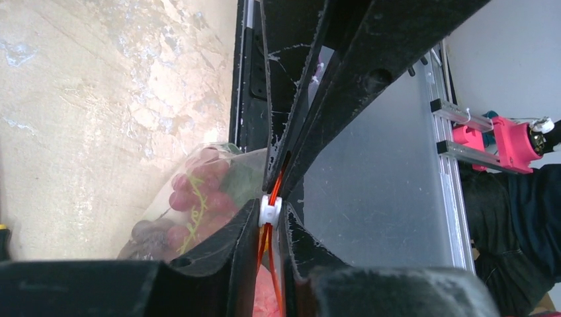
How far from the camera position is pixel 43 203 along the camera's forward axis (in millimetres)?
291

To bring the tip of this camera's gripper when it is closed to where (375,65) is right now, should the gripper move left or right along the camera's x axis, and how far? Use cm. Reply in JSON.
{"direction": "right", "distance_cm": 3.3}

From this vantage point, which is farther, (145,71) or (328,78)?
(145,71)

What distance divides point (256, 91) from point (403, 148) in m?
0.363

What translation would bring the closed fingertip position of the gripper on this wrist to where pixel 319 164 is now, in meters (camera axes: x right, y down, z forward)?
(0.068, -0.017, 0.340)

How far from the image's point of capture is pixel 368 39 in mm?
75

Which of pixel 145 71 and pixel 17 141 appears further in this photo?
pixel 145 71

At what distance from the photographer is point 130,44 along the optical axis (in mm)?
377

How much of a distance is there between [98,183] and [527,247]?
1.077 m

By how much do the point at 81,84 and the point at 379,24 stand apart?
0.379 meters

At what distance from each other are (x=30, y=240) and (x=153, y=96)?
20.6 centimetres

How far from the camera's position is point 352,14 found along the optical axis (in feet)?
0.253

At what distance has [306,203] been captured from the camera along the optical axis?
0.454 metres

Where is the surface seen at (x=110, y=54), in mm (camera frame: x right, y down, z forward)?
(-221, -134, 361)

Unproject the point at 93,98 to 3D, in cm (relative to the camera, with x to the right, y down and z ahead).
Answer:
(-22.8, -7.3, 33.9)

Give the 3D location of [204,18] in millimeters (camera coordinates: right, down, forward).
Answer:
(-127, -224, 448)

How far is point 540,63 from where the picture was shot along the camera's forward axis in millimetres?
1856

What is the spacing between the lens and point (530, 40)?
1925mm

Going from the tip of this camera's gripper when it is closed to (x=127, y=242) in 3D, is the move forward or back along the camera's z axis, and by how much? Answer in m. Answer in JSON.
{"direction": "forward", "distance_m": 0.172}

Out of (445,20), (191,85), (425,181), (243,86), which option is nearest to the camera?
(445,20)

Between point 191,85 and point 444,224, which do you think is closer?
point 191,85

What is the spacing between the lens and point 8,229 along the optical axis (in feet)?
0.887

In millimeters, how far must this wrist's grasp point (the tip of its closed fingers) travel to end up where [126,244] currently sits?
249

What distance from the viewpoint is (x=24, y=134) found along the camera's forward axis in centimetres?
29.7

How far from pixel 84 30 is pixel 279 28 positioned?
38.6cm

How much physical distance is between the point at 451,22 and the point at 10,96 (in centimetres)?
40.3

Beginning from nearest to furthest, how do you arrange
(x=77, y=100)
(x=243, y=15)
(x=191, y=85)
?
(x=77, y=100), (x=191, y=85), (x=243, y=15)
